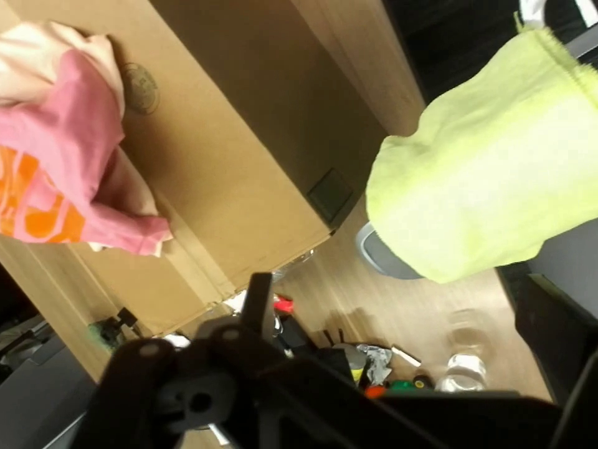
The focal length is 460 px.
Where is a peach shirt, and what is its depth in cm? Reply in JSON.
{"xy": [28, 57], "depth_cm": 44.8}
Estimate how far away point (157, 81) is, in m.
0.44
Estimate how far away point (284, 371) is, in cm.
9.2
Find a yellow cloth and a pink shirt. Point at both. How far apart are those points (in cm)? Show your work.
Yellow cloth: at (509, 174), depth ~ 26.4 cm
Pink shirt: at (66, 125), depth ~ 39.7 cm
Difference across the image ~ 33.2 cm
Depth difference = 39.7 - 26.4 = 13.3 cm
Distance = sqrt(difference across the image**2 + depth difference**2) = sqrt(33.2**2 + 13.3**2) = 35.8 cm
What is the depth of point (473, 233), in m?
0.29
